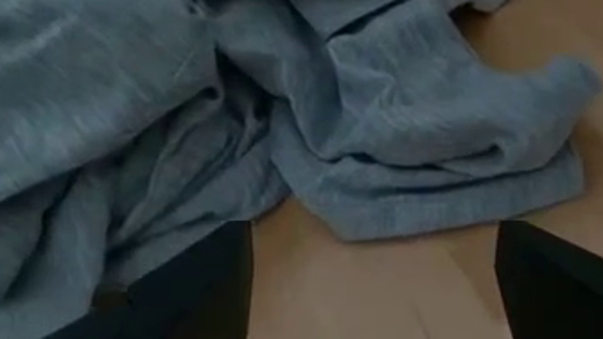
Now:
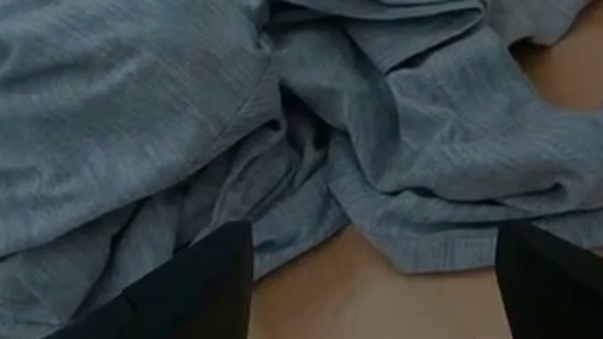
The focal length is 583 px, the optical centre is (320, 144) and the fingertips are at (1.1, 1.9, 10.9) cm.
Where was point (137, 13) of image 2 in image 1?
out of view
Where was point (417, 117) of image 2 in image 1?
[357, 82]
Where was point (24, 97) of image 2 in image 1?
out of view
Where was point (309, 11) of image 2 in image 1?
out of view
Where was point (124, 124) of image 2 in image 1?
[50, 92]
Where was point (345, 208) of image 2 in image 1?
[286, 178]
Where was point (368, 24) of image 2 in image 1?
out of view
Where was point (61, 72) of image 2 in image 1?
out of view
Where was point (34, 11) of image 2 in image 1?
out of view
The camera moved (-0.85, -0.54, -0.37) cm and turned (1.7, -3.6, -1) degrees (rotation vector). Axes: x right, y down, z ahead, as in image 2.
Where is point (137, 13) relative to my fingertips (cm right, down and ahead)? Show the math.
Match in image 1: out of view, so can't triangulate
Depth by eye: about 18.8 cm
Right of the camera = (x - centre x) * depth / focal length = (137 - 320) * 18.8 / 583 = -5.9 cm
Down from the camera = (y - centre y) * depth / focal length = (13 - 144) * 18.8 / 583 = -4.2 cm
From the fingertips = (right, down, depth) - fingertips = (-5.9, -4.2, 18.8) - (1.1, 1.9, 10.9) = (-7.0, -6.1, 7.9) cm
Between the fingers? no
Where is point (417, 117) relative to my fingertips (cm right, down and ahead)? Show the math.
Match in image 1: (357, 82)
Lens distortion: small
Without the rotation = (357, 82) rotated by (-1.7, 3.6, 1) degrees = (395, 100)
Disparity in x = 395 - 417 = -22 px
Pixels from centre = 395 - 320 = 75 px
Depth = (focal length * move right - pixels from centre * move ahead) / disparity = (583 * (-0.85) - 75 * (-0.37)) / (-22) = (-495.55 - (-27.75)) / (-22) = -467.8 / (-22) = 21.3 cm
Right of the camera = (x - centre x) * depth / focal length = (417 - 320) * 21.3 / 583 = 3.5 cm
Down from the camera = (y - centre y) * depth / focal length = (117 - 144) * 21.3 / 583 = -1.0 cm
From the fingertips = (right, down, depth) - fingertips = (3.5, -1.0, 21.3) - (1.1, 1.9, 10.9) = (2.4, -2.9, 10.4) cm
Between the fingers? no
